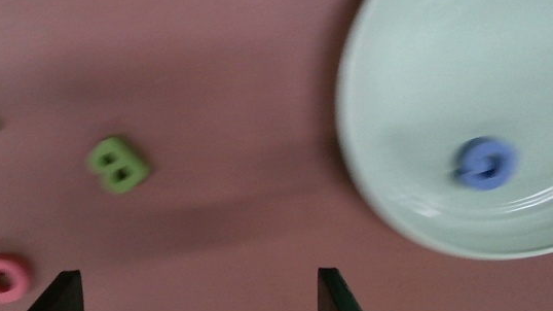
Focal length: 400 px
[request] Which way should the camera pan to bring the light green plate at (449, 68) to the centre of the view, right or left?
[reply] right
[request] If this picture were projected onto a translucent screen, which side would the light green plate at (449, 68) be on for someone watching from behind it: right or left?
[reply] left
